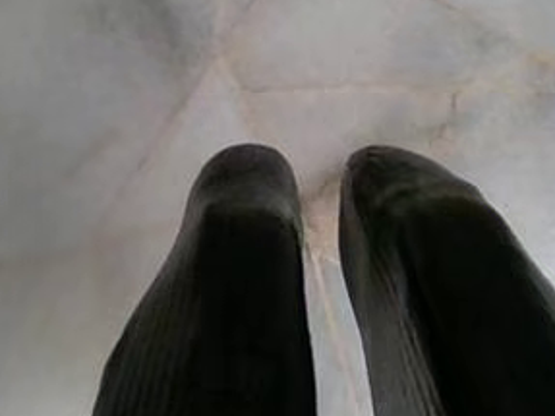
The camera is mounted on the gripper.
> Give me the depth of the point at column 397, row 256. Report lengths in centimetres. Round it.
About 8 centimetres from the camera.
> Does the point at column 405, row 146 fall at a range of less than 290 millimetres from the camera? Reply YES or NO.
NO.
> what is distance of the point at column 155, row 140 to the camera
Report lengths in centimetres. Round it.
68 centimetres or so.
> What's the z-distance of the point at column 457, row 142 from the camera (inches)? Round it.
It's about 27 inches away.
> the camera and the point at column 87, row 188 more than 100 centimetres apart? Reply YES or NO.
NO.
